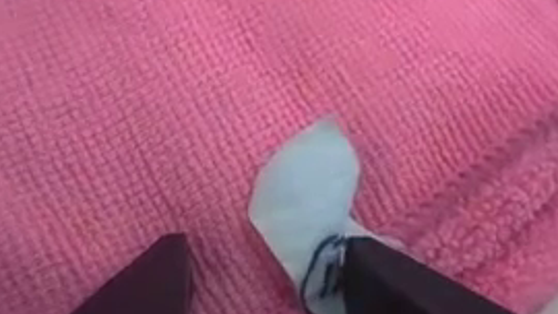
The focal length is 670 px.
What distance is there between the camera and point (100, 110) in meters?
0.109

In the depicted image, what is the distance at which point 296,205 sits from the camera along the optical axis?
0.374 feet

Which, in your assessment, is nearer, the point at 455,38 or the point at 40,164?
the point at 40,164

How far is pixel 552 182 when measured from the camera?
129 mm

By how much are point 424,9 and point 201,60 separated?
0.156 feet

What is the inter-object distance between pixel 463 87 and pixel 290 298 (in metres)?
0.053

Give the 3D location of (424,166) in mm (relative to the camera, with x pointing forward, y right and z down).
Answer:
(123, 25, 2)

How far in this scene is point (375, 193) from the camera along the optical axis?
11.9 centimetres

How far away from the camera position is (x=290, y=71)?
0.399ft

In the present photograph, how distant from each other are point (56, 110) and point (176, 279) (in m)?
0.039

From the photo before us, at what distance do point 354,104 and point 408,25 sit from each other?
2.2 centimetres

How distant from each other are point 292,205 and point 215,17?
0.121 ft

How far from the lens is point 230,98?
0.116m

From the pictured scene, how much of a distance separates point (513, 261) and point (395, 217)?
0.024m

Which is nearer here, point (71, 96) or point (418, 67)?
point (71, 96)

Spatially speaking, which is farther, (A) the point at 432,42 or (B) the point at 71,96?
(A) the point at 432,42

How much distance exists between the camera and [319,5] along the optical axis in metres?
0.129

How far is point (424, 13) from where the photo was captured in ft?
0.442

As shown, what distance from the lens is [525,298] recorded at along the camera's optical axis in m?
0.122

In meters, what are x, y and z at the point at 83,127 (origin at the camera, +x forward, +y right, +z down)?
(0.107, -0.032, -0.005)

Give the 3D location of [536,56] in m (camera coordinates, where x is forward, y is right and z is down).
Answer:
(0.137, 0.050, -0.020)
